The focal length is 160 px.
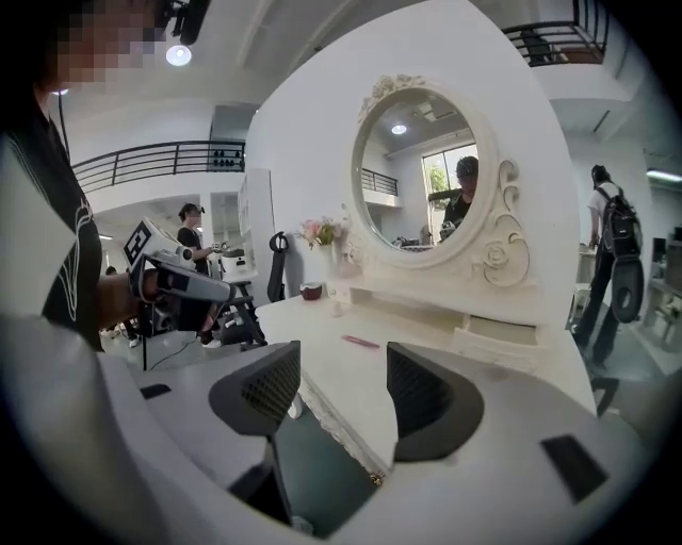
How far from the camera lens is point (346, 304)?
0.619 meters

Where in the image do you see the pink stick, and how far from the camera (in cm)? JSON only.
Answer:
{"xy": [360, 342], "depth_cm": 37.0}

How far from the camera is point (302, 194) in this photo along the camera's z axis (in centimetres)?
102.5

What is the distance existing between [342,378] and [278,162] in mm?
1687

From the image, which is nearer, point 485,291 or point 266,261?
point 485,291

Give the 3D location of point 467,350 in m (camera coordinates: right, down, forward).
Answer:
(0.215, 0.145, 0.220)

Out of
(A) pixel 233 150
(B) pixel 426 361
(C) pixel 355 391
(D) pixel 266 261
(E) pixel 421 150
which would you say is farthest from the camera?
(A) pixel 233 150

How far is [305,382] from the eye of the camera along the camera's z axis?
0.273 m

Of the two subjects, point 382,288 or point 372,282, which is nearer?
point 382,288

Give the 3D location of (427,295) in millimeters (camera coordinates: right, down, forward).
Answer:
(216, 72, 381)

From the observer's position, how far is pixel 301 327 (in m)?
0.473

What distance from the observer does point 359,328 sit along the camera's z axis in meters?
0.436

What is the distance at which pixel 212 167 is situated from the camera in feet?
8.173

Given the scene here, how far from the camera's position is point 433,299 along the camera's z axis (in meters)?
0.352

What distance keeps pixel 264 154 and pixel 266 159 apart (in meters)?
0.147

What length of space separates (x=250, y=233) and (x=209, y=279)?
162.8 centimetres

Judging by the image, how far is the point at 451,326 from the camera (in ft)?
1.216

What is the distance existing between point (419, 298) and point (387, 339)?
12.9cm
